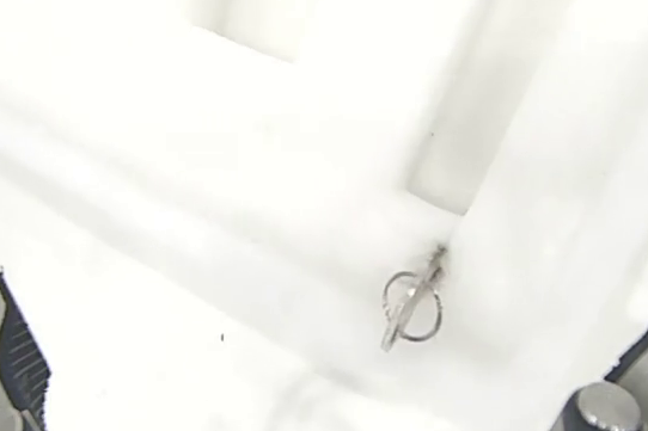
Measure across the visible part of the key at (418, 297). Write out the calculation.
Physical size ≈ 1.8 cm
Endpoints: (383, 295), (440, 299)
Size in pixels = sqrt((440 - 383)^2 + (299 - 295)^2) = 57 px
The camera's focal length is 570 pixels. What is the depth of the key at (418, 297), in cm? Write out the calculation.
Depth = focal length * physical size / size in pixels = 570 * 1.8 / 57 = 18.0 cm
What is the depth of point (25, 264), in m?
0.294
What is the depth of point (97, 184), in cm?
27.3
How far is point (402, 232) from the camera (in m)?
0.183
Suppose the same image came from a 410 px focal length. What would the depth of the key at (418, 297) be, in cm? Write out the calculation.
Depth = focal length * physical size / size in pixels = 410 * 1.8 / 57 = 12.9 cm
